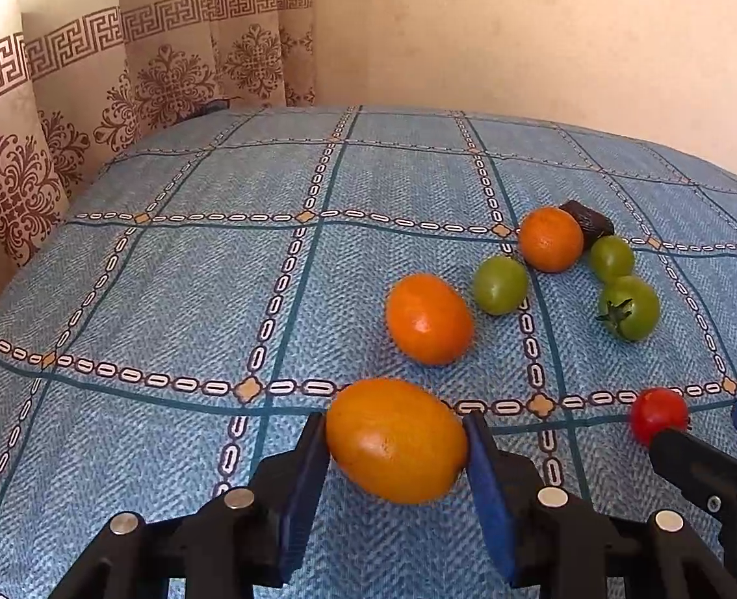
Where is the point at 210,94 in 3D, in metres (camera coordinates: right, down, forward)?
(-0.240, -0.308, 0.511)

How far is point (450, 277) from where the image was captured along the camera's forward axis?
0.217m

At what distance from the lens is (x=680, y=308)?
195 mm

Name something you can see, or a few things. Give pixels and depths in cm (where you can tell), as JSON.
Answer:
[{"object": "oval orange-yellow fruit", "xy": [396, 440], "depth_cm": 10.1}, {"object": "blue checked cloth", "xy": [192, 306], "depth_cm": 19.6}, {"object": "patterned curtain", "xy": [10, 164]}]

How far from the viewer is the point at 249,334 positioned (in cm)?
18.2

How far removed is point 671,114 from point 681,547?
1.315 m

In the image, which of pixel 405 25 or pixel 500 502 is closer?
pixel 500 502

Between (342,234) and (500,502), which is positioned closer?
(500,502)

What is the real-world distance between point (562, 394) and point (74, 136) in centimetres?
52.0

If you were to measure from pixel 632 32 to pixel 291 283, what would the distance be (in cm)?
117.6

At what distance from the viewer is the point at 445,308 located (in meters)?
0.160

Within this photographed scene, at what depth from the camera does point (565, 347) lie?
0.178 metres

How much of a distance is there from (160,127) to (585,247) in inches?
22.90

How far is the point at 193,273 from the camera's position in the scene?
0.215 m

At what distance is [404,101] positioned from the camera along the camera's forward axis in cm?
101.7

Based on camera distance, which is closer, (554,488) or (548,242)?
(554,488)

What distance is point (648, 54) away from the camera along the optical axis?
759 mm

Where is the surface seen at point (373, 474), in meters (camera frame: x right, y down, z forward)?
(0.001, 0.047, 0.101)
